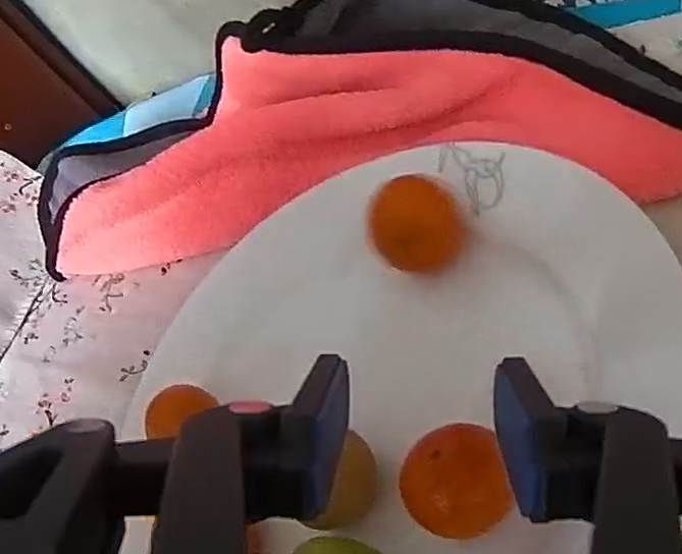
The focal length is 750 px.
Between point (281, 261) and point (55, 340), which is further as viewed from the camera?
point (55, 340)

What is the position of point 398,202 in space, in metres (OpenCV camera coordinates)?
(0.019, -0.025, 0.251)

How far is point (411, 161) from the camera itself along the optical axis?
0.27m

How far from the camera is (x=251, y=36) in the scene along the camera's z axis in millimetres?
305

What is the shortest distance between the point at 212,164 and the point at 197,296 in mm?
59

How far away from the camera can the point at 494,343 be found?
224mm

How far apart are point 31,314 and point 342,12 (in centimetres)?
24.4

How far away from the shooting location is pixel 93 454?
0.09 metres

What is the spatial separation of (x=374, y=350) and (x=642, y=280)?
0.302 feet

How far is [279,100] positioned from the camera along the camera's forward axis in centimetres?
30.9

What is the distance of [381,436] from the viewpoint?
23.0 cm

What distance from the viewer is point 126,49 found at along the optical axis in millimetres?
469

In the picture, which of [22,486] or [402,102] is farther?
[402,102]

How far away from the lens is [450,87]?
268 mm

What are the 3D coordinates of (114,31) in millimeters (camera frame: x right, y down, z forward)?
(-149, -155, 458)

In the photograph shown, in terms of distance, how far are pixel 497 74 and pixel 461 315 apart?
8.8 centimetres

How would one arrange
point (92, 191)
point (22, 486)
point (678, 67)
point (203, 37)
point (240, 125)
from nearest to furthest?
point (22, 486) → point (678, 67) → point (240, 125) → point (92, 191) → point (203, 37)
